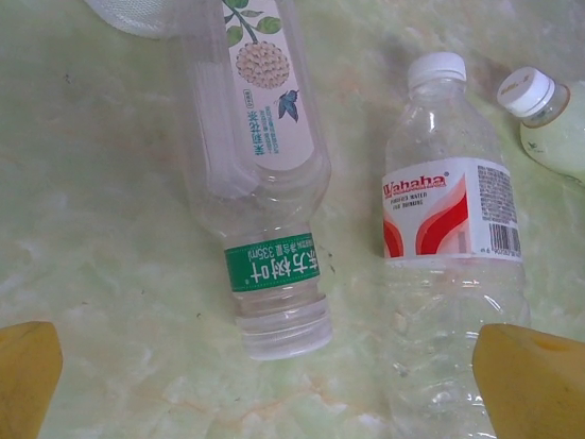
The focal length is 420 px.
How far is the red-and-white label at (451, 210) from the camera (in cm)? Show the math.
True size ≈ 4.7 cm
Edge pixels: (451, 157), (451, 255)
Apparent size = 255 − 157 = 98 px
Distance from the camera = focal length × true size ÷ apparent size = 420 × 4.7 ÷ 98 = 20.1 cm
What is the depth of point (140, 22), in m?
0.205
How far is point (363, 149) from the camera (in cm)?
25.9
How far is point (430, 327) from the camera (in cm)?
20.4
